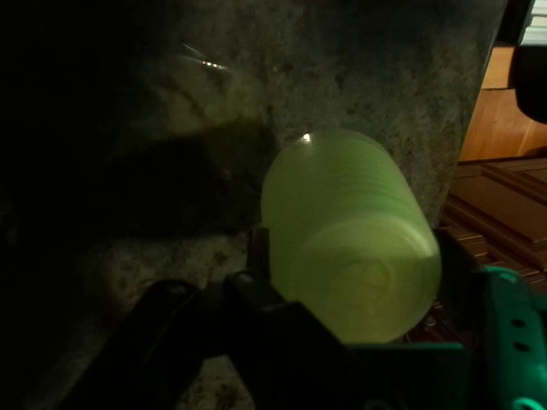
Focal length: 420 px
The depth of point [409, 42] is 28.3 centimeters.
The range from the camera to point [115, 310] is 28.1 centimeters.
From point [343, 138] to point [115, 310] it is 19.8 centimeters.
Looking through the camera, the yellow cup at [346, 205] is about 13.8 centimeters away.
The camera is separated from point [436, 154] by 34.0 centimeters.
